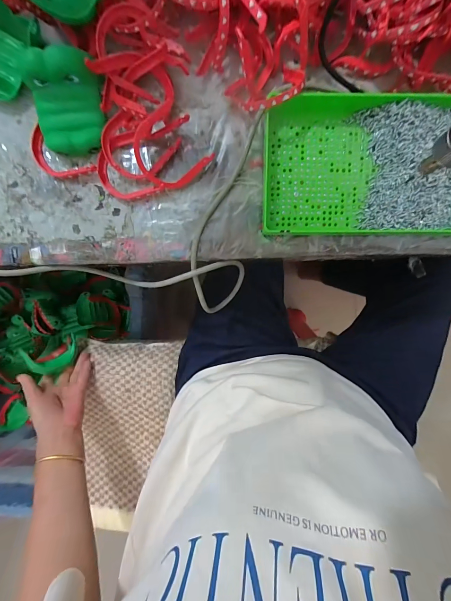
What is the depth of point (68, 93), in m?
0.28
